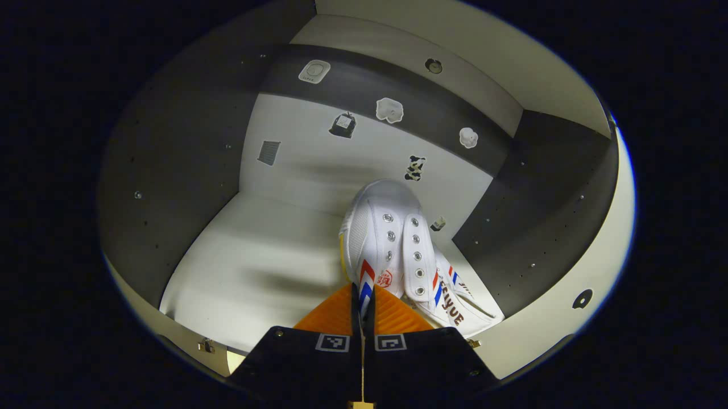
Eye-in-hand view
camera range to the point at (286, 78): 178 millimeters
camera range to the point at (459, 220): 382 millimeters
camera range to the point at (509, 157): 285 millimeters
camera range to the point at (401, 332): 73 millimeters
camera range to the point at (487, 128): 254 millimeters
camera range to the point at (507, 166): 290 millimeters
